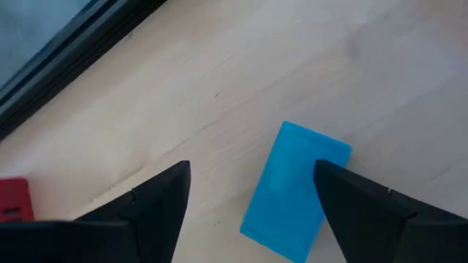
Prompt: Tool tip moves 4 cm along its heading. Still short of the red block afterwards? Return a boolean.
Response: True

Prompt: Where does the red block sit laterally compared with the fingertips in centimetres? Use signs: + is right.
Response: -18.5

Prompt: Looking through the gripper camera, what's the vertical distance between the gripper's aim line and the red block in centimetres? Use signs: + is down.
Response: 6.2

